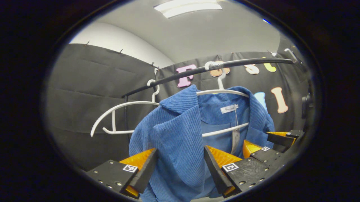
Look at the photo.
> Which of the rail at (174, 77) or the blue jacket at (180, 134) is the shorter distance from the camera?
blue jacket
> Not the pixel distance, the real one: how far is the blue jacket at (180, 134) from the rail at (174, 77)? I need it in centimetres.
20.7
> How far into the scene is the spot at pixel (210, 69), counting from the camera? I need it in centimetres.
21.2
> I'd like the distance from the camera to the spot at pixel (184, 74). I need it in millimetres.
253
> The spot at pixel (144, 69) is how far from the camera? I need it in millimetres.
1156
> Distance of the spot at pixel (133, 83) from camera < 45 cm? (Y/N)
N.
